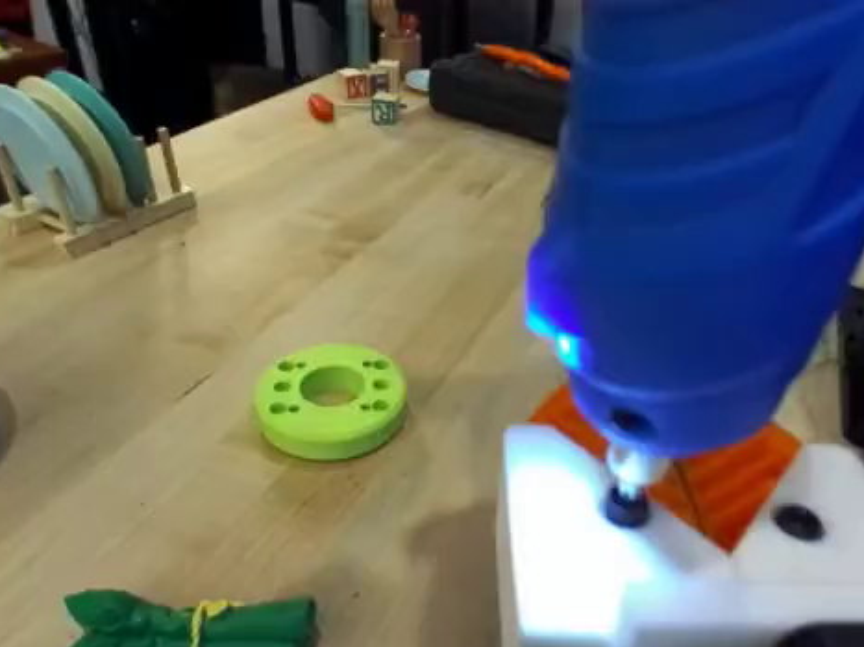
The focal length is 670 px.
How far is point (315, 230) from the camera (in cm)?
60.1
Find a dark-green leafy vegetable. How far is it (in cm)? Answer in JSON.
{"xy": [185, 625], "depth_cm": 27.7}
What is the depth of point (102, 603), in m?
0.274
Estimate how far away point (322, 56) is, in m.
3.306
